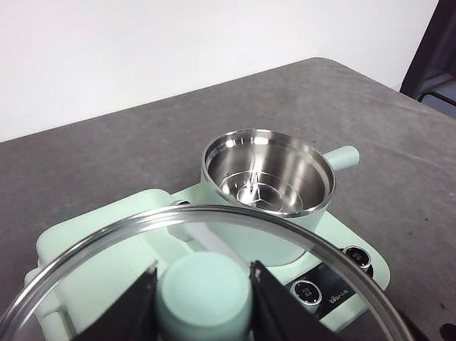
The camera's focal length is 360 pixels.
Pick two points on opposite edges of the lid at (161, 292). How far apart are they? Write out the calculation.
True size ≈ 14.6 cm
Opposite edges: (21, 292), (382, 292)
Size in pixels = 382 - 21 = 361 px
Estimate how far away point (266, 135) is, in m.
0.480
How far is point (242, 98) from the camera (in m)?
0.842
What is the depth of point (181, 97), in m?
0.821
